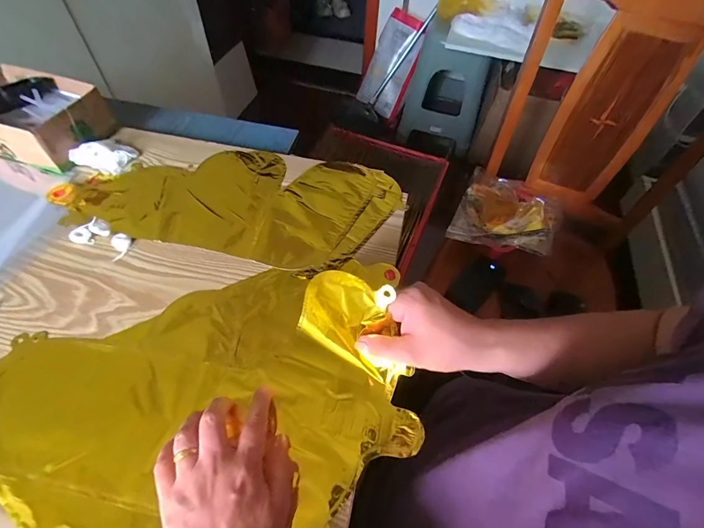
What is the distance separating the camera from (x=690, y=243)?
4.059 ft

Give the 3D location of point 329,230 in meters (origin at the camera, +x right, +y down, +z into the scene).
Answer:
(-0.029, -0.045, 0.468)

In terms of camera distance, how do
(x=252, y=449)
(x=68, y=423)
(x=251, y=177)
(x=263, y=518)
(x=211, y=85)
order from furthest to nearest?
(x=211, y=85)
(x=251, y=177)
(x=68, y=423)
(x=252, y=449)
(x=263, y=518)

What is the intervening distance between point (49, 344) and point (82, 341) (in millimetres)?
32

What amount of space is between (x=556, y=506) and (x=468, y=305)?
72.9 cm

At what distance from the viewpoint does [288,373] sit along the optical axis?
354 millimetres

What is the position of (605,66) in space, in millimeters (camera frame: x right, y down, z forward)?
(558, -433, 773)

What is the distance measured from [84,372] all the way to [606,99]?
1.13 metres

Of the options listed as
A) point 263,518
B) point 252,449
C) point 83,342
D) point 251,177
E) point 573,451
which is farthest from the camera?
point 251,177

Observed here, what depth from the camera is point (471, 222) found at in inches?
33.70

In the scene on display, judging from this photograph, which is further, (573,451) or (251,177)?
(251,177)

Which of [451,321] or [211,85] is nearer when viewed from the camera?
[451,321]

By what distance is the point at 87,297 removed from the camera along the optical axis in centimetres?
40.2

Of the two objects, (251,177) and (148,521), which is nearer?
(148,521)

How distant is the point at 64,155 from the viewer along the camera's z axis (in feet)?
1.69

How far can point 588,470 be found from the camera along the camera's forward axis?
19.0 cm

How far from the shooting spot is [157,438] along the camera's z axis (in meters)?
0.32

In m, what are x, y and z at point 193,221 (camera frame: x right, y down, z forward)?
(-0.213, -0.057, 0.472)

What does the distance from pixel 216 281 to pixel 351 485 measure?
262mm

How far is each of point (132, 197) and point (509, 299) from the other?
811mm

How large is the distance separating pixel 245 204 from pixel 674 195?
1406 millimetres

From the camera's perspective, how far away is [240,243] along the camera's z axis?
455mm

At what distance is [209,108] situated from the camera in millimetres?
1534
